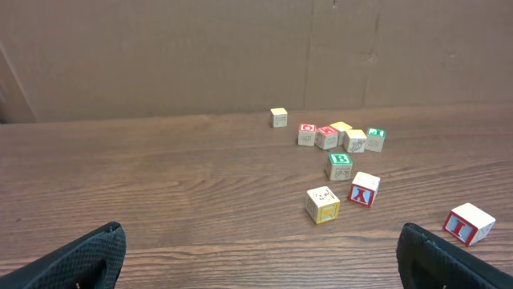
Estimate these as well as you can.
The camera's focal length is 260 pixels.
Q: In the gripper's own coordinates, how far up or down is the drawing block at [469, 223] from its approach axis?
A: 12.5 cm down.
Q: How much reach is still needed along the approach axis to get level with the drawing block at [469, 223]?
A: ~14.1 cm.
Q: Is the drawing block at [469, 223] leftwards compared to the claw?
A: Nope.
